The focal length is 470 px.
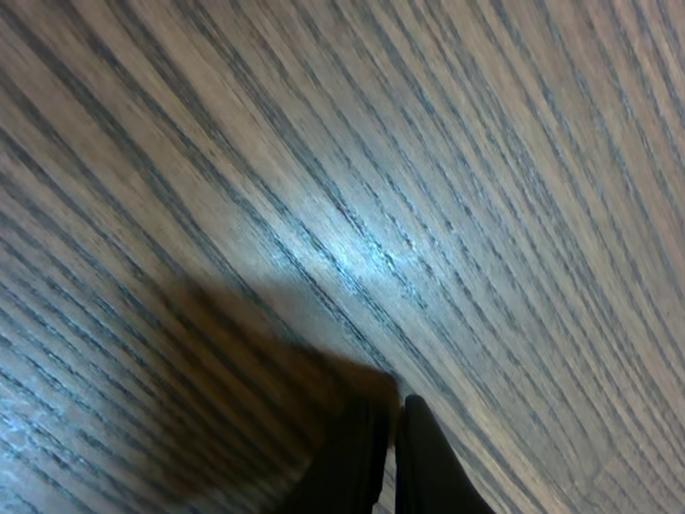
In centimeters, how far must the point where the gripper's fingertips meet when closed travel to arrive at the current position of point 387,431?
0.7

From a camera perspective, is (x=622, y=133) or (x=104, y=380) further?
(x=622, y=133)

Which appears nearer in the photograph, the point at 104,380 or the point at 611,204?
the point at 104,380

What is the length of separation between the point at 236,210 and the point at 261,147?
1.2 cm

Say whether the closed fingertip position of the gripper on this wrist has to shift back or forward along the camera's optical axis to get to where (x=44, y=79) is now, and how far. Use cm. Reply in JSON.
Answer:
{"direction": "back", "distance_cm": 2.1}

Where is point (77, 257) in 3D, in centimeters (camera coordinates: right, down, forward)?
(-4.3, 0.0, 7.9)

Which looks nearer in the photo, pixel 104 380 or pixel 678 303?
pixel 104 380

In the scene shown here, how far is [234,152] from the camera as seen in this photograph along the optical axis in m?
0.08

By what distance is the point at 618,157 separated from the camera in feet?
0.34

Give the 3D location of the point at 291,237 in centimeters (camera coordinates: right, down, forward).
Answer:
(-0.9, -0.4, 8.8)

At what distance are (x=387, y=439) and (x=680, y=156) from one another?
9.8cm

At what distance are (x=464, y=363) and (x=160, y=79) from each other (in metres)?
0.08

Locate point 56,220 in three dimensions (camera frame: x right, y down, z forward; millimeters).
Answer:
(-46, -6, 77)

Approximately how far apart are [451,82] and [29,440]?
0.10 m

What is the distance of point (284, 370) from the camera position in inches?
3.60

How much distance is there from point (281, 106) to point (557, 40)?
0.199ft

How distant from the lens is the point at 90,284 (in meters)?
0.08

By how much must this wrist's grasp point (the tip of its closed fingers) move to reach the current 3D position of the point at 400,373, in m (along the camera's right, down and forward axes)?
(0.007, -0.009, 0.003)

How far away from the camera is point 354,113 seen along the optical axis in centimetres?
8.7

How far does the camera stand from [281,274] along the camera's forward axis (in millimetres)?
88

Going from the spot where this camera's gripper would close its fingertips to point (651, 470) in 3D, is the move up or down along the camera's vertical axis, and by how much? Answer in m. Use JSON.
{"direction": "down", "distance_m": 0.027}

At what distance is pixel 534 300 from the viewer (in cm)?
10.4

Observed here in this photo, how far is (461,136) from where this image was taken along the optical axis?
0.09 m

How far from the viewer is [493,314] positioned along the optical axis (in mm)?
102

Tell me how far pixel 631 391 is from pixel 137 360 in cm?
11.9
